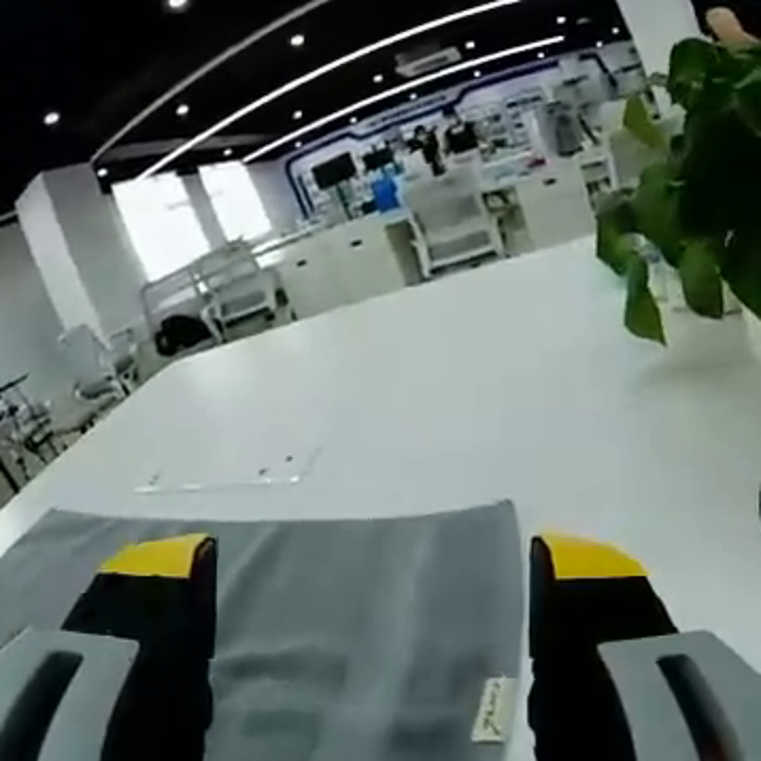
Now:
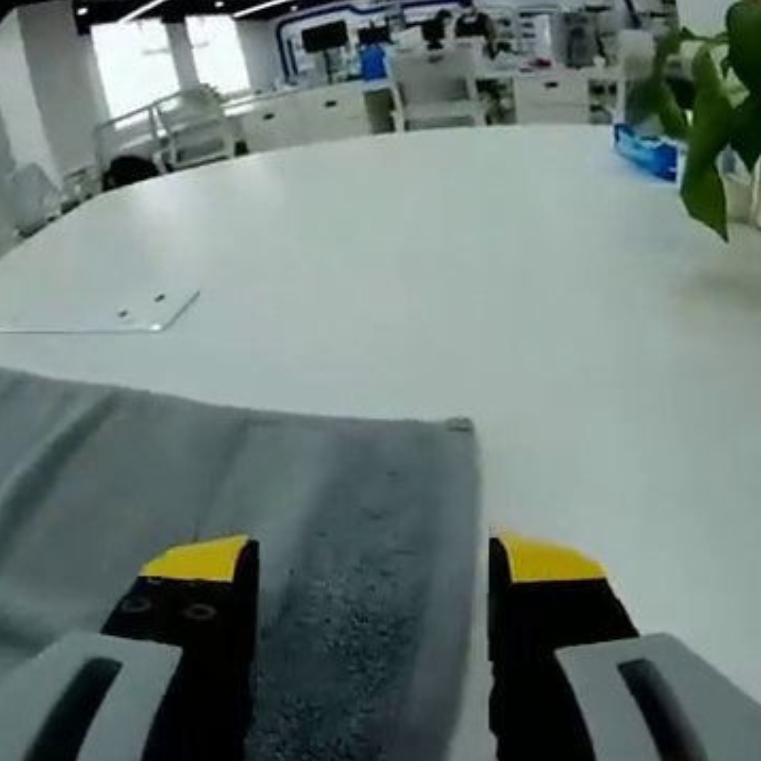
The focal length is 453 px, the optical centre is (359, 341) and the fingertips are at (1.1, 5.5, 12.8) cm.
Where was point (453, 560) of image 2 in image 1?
[508, 600]
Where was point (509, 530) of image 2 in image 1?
[550, 530]
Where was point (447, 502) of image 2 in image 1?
[503, 558]
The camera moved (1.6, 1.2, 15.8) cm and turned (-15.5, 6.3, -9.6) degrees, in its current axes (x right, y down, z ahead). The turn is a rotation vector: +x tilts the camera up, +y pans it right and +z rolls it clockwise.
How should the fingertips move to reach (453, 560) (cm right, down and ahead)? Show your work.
In image 1: (508, 600)
Lens distortion: too large to triangulate
Estimated depth ≈ 13.2 cm
Right of the camera ≈ 3.0 cm
Down from the camera ≈ 7.1 cm
Offset = (right, down, depth) − fingertips = (3.0, 7.1, 13.2) − (1.1, 5.5, 12.8) = (1.9, 1.6, 0.4) cm
Would the fingertips close on that exact spot? maybe
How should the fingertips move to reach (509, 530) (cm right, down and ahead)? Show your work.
In image 1: (550, 530)
Lens distortion: too large to triangulate
Estimated depth ≈ 13.7 cm
Right of the camera ≈ 5.0 cm
Down from the camera ≈ 6.4 cm
Offset = (right, down, depth) − fingertips = (5.0, 6.4, 13.7) − (1.1, 5.5, 12.8) = (3.9, 0.9, 0.9) cm
Would the fingertips close on that exact spot? maybe
